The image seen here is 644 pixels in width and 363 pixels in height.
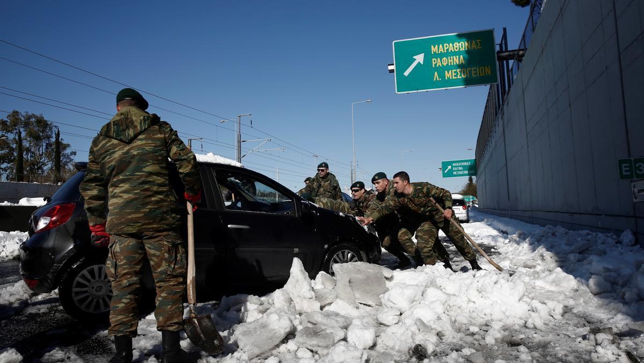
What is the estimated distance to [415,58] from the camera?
40.4 ft

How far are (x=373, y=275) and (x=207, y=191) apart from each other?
75.0 inches

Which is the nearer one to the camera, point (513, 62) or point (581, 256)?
point (581, 256)

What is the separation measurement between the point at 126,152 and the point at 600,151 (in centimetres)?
766

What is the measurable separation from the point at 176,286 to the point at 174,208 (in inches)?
20.8

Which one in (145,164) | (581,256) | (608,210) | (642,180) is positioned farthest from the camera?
(608,210)

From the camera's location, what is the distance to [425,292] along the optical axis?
13.7 ft

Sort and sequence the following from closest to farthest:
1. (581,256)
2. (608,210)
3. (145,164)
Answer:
(145,164), (581,256), (608,210)

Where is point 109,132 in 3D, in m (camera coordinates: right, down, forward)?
(-1.43, -0.33, 2.93)

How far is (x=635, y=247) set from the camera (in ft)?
19.8

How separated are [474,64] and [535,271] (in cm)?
811

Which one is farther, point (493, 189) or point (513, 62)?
point (493, 189)

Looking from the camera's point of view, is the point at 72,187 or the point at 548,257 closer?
the point at 72,187

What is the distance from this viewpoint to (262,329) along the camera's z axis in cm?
328

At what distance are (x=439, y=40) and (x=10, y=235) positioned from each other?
470 inches

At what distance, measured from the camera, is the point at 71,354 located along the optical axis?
3.22 meters

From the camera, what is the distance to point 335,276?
4906mm

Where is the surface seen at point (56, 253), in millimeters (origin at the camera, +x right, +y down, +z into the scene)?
(-2320, 623, 3809)

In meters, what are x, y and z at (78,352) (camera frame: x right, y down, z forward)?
(-1.83, 1.28, 3.27)

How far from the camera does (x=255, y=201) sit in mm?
5004

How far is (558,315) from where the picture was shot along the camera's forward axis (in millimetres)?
3926

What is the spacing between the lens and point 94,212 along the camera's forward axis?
300 cm

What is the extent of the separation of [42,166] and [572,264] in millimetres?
54825
